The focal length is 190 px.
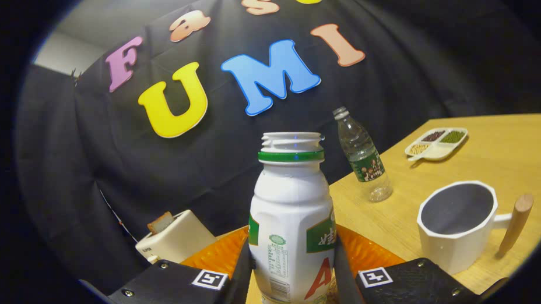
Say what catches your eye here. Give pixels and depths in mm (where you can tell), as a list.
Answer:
- bottle (292, 226): 94 mm
- cup (459, 226)
- orange coaster (369, 254): 83 mm

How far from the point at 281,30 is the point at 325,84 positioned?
0.354m

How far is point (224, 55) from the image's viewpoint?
0.683m

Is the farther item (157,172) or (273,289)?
(157,172)

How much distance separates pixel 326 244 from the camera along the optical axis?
3.87 inches

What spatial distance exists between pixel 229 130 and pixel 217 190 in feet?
0.853

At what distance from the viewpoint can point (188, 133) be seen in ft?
2.260

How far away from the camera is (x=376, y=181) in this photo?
329 mm

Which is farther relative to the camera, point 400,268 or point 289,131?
point 289,131

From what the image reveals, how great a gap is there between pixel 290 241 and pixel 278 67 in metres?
0.742

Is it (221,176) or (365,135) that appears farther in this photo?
(221,176)

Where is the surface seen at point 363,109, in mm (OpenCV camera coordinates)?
(378, -205, 703)

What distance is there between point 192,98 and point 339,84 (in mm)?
595

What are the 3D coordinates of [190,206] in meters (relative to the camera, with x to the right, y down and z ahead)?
(-0.325, 0.247, 0.695)

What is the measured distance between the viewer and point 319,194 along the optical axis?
3.98 inches

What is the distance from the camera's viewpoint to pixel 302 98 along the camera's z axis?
69.9 centimetres

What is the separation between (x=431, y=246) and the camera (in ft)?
0.310

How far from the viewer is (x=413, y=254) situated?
151mm
